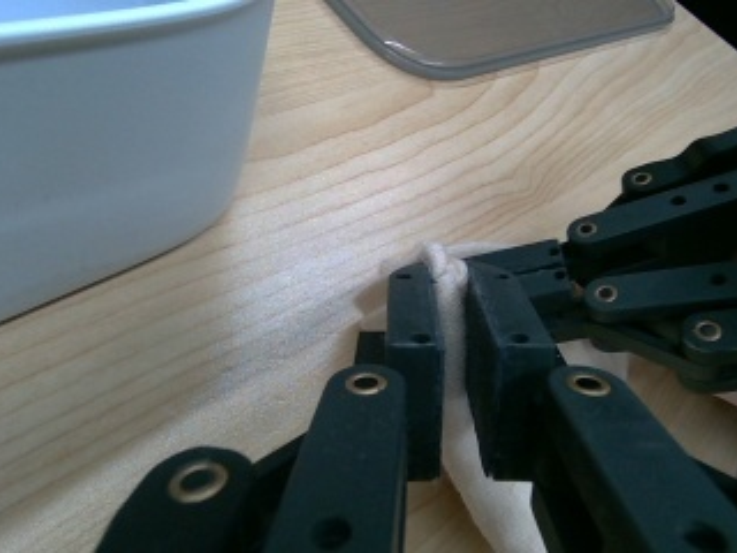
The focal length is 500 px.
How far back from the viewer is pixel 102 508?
110 mm

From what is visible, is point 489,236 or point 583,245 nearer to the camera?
point 583,245

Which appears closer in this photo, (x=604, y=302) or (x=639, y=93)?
(x=604, y=302)

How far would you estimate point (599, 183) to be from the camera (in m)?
0.232

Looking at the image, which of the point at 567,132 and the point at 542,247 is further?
the point at 567,132

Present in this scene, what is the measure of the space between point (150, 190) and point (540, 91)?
21.6cm

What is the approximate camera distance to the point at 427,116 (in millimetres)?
218

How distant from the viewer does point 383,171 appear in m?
0.191

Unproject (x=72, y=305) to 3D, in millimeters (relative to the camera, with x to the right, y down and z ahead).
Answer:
(-75, 7, 131)

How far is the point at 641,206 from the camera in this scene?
0.128 m

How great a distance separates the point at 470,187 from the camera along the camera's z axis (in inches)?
7.94

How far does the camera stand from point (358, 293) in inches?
6.24

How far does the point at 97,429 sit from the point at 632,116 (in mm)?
296

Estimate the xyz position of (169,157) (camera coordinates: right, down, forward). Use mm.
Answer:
(-43, -26, 110)

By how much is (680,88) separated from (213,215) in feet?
1.070

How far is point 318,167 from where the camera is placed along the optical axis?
0.598 feet
